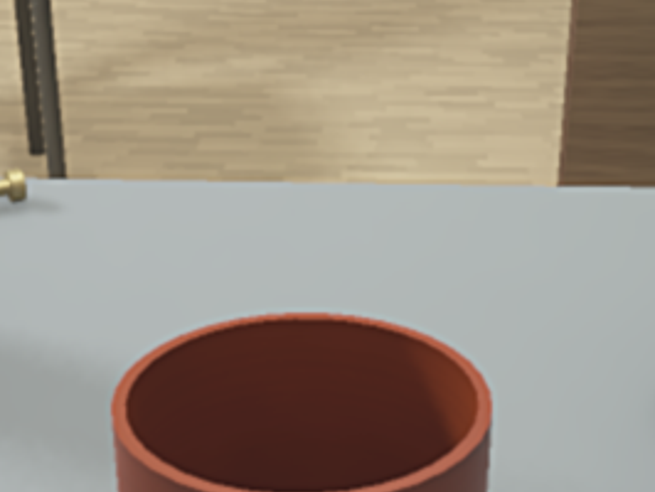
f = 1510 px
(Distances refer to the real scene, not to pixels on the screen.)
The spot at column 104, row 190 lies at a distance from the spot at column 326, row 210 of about 11 centimetres.
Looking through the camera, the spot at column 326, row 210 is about 71 centimetres away.
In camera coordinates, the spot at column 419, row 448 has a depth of 36 centimetres.
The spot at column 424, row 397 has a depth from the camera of 36 centimetres.
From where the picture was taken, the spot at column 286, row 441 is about 38 centimetres away.
